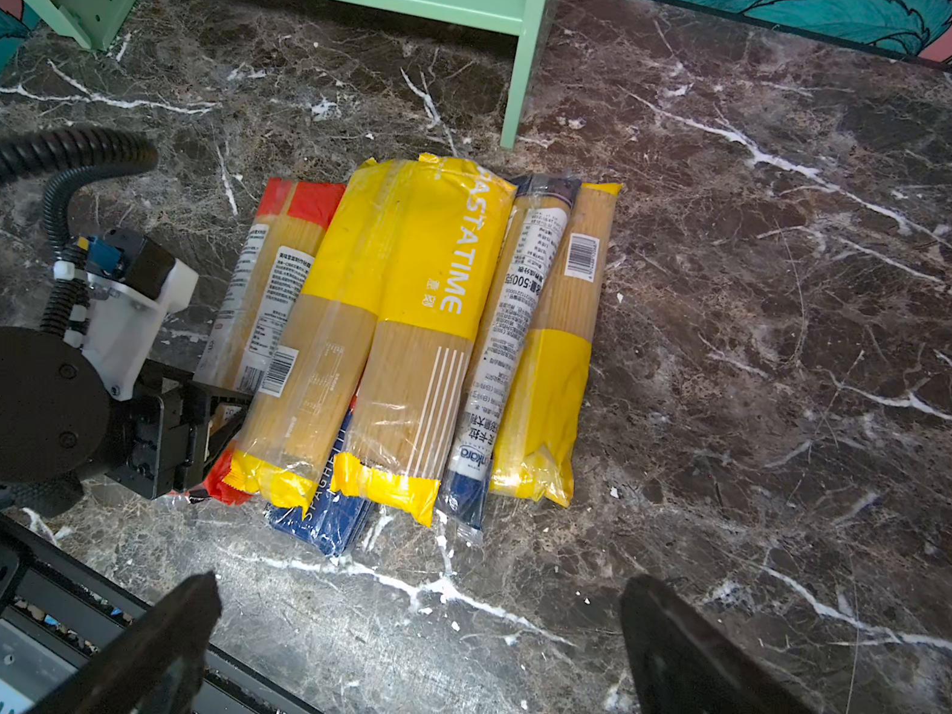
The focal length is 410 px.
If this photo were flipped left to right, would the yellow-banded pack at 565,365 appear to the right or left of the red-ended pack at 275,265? Left
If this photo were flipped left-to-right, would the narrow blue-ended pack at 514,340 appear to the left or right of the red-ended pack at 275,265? Left
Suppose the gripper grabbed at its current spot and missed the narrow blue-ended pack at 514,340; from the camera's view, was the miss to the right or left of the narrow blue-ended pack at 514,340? Left
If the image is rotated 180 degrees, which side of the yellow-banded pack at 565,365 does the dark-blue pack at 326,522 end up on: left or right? Right
